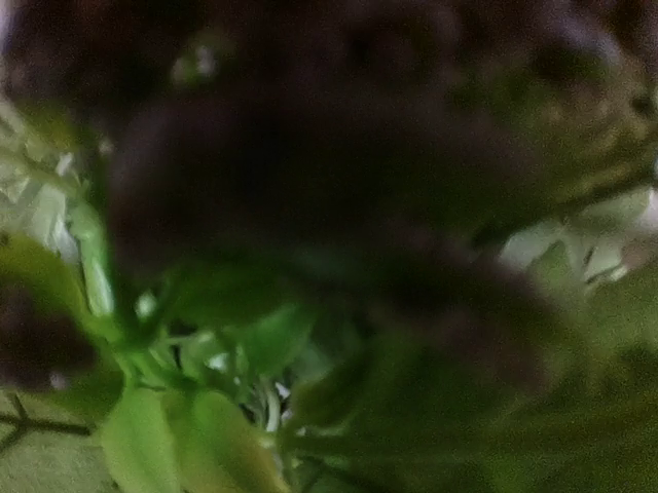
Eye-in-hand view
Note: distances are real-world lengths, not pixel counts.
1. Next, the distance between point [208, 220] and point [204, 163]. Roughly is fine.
It comes to 15 mm.
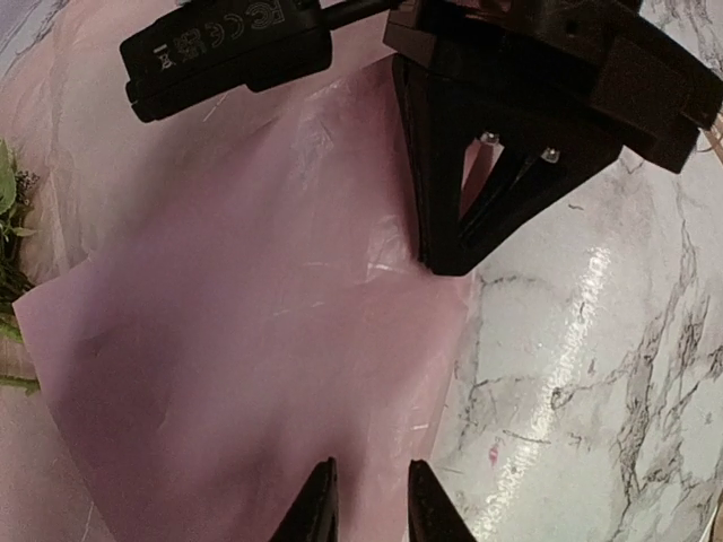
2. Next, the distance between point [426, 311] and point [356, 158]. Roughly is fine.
It comes to 71 mm.
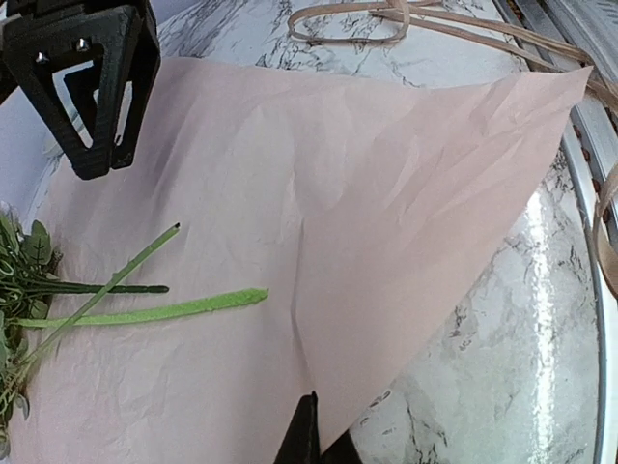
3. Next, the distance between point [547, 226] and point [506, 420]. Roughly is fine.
It comes to 88 mm.
